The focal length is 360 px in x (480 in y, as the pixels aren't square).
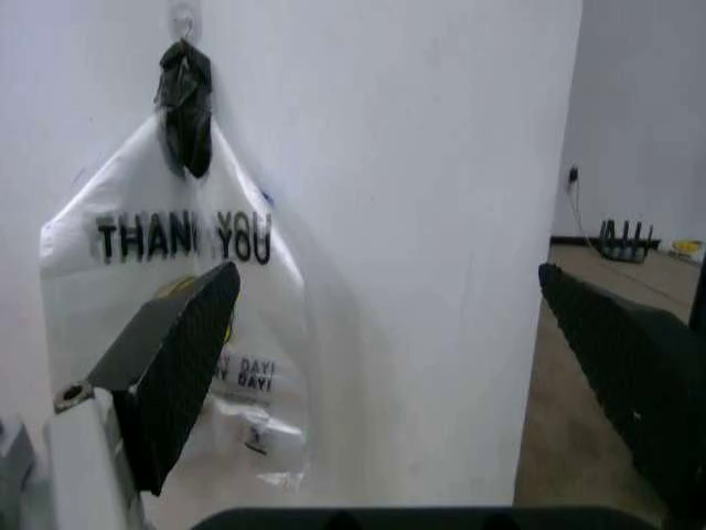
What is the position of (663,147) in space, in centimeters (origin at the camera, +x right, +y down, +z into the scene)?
(222.5, -64.3, 250.8)

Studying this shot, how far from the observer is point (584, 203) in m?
2.60

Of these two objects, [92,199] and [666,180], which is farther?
[666,180]

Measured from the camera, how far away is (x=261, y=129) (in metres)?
0.47

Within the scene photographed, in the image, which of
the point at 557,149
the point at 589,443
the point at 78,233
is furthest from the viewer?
the point at 589,443

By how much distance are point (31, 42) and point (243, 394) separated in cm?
41.9

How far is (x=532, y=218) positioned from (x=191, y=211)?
1.572ft

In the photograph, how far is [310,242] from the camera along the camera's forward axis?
0.50 m

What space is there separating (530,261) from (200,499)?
0.59 meters

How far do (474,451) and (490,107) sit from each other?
1.331 feet

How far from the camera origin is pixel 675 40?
235.9 cm

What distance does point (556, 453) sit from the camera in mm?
897

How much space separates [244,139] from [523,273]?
0.43m

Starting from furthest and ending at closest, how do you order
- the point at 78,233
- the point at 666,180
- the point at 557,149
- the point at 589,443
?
the point at 666,180, the point at 589,443, the point at 557,149, the point at 78,233

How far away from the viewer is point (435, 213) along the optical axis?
1.671 ft

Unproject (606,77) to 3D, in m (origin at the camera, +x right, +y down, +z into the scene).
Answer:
(1.756, -0.977, 2.421)

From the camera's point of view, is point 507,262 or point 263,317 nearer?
point 263,317

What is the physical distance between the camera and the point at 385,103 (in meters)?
0.48

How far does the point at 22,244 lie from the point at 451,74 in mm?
603

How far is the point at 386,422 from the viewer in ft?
1.86

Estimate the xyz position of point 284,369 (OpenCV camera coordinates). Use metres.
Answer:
(-0.084, 0.097, 0.460)

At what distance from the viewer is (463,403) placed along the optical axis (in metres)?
0.57
